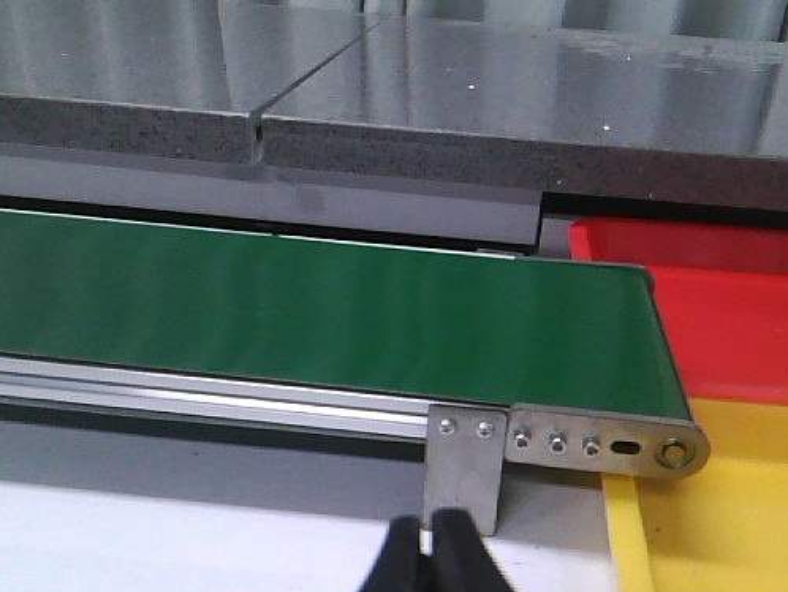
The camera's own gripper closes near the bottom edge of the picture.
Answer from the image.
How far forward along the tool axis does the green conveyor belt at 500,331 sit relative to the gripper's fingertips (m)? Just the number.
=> 0.259
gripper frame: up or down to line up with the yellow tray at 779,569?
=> down
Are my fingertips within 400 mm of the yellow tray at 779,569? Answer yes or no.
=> Yes.
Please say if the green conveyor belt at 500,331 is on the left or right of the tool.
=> right
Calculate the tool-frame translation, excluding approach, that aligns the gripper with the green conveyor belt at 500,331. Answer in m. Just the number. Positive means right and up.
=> 0.032, -0.047
